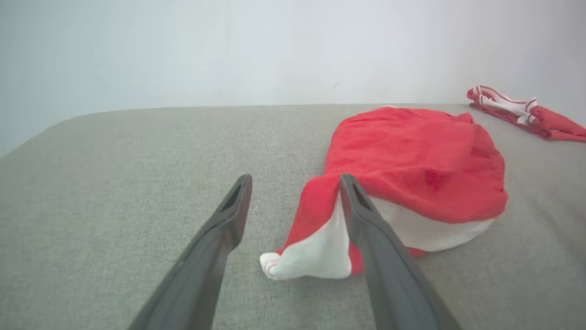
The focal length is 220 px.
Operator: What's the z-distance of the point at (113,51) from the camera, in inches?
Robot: Around 18.9 inches.
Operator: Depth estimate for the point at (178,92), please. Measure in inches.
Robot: Around 21.8 inches.
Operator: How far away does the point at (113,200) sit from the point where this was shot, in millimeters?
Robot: Around 211 millimeters.
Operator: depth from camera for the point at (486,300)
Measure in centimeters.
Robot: Around 16.4 centimeters.
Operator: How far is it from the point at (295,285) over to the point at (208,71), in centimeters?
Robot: Around 54.9 centimeters.
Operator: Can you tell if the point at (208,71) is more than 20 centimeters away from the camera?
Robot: Yes.
